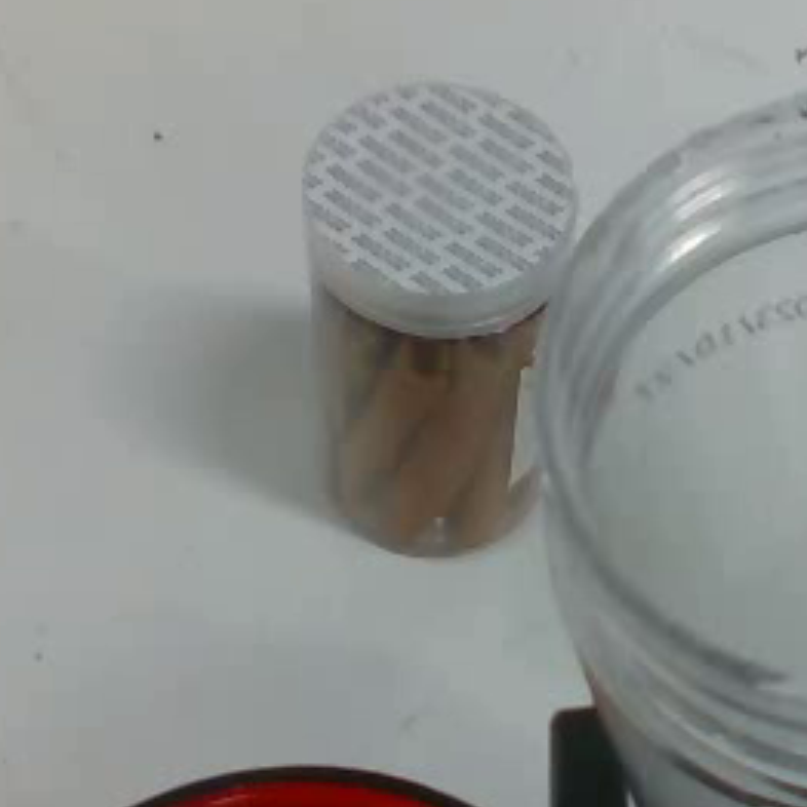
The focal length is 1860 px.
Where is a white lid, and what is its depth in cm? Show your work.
Pixel: (435, 183)
Opposite edges: (306, 210), (574, 210)
Span in the image = 574 - 306 = 268 px
Physical span: about 6.1 cm
Depth = focal length * physical span / span in the image = 1860 * 6.1 / 268 = 42.3 cm
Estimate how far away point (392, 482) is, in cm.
48.9
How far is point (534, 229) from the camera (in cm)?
42.4
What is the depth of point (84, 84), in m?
0.59
